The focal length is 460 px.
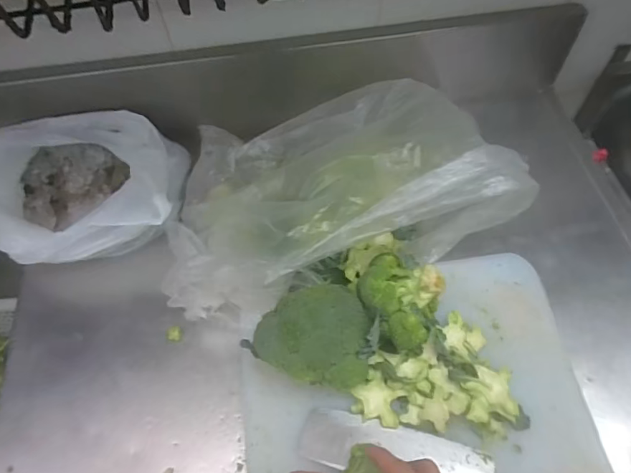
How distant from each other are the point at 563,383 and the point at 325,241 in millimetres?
335

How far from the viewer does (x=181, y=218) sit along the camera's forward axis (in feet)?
2.332

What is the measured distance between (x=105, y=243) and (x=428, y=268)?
1.455 feet

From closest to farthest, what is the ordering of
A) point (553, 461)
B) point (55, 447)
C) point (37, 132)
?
point (553, 461)
point (55, 447)
point (37, 132)

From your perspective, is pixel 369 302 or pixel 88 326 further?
pixel 88 326

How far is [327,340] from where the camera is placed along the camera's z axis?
48.5 centimetres

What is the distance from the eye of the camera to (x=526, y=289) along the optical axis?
1.944ft

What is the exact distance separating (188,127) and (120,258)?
10.64 inches

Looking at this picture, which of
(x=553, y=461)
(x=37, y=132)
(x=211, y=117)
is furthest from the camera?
(x=211, y=117)

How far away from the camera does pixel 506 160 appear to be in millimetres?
471

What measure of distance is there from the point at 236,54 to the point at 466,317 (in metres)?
0.566

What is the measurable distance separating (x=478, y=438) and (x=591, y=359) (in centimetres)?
19.0

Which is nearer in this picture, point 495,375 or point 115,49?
point 495,375

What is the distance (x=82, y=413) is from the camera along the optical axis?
1.904 ft

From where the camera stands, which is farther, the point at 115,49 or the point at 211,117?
the point at 211,117

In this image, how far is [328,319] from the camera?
1.601 ft

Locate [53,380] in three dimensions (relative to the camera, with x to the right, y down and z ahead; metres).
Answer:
(-0.332, 0.182, 0.601)

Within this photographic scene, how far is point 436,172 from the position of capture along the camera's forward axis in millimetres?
461

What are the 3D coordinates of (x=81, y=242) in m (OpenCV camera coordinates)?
(-0.309, 0.008, 0.624)

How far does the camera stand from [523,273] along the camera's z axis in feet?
1.994

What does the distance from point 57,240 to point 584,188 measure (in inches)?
29.88

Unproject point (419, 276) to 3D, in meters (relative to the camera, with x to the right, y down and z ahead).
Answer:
(0.118, 0.045, 0.513)

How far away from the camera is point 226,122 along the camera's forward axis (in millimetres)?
859
